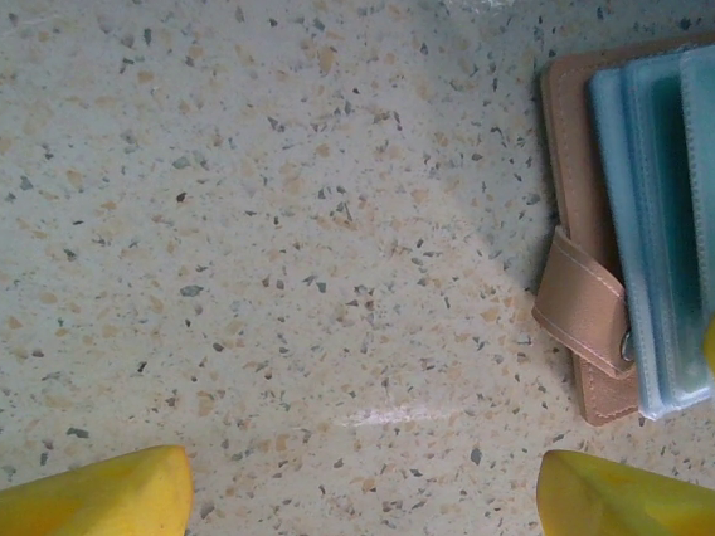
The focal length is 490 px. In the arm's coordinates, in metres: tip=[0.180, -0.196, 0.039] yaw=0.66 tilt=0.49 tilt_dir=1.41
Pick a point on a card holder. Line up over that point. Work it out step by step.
Card holder: pixel (573, 184)
Going straight down, the gripper lands at: (319, 418)
Error right in the image: about 0.069 m
Error up in the image: about 0.058 m
Image right, in the arm's axes = (cos(yaw), sin(yaw)) = (cos(0.66), sin(0.66)) = (0.790, 0.613)
Image up, in the arm's axes = (-sin(yaw), cos(yaw)) = (-0.613, 0.790)
Move = error right * image right + error up * image up = 0.069 * (0.790, 0.613) + 0.058 * (-0.613, 0.790) = (0.019, 0.088) m
Target = tip + move = (0.180, -0.196) + (0.019, 0.088) = (0.199, -0.108) m
Distance to move = sqrt(0.019^2 + 0.088^2) = 0.090 m
Lined up before moving (within 0.02 m)? 0.090 >= 0.02, so no
